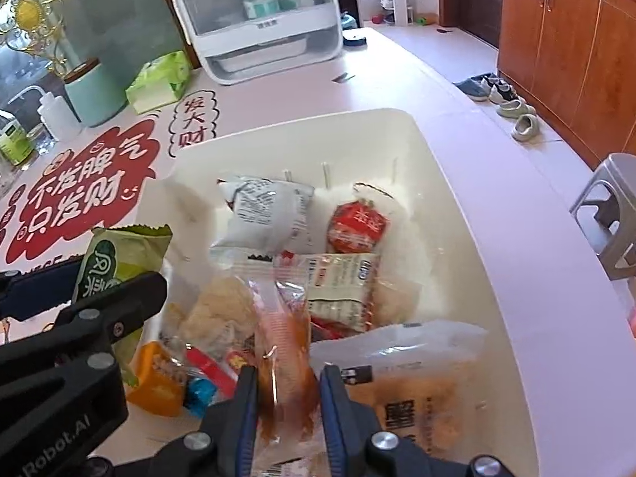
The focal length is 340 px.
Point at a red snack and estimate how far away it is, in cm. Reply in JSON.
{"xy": [357, 226], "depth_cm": 27.5}
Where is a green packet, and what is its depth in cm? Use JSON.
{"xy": [120, 253], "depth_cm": 13.2}
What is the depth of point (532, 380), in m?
0.210
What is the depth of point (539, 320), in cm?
23.1
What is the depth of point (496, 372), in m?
0.157
